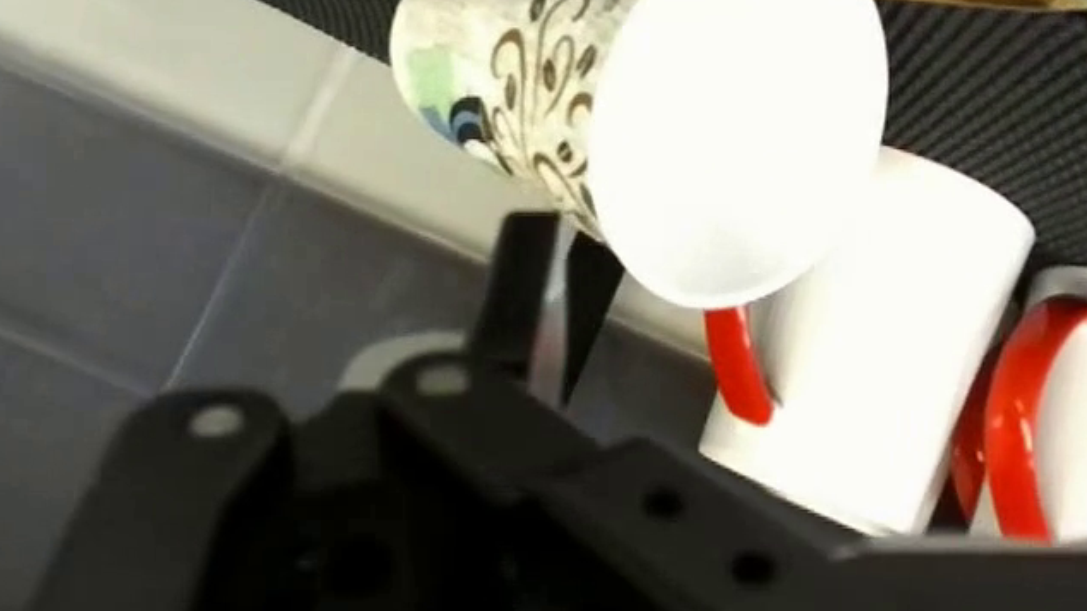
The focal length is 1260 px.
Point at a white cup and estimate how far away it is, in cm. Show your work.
Location: (875, 333)
Endpoints: (803, 507), (941, 167)
Size in pixels = √((941 - 803)² + (507 - 167)²) = 367 px
Actual size ≈ 12.3 cm
Distance = focal length × actual size / size in pixels = 1260 × 12.3 / 367 = 42.2 cm
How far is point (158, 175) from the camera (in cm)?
54.3
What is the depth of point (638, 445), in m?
0.097
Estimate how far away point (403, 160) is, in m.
0.558
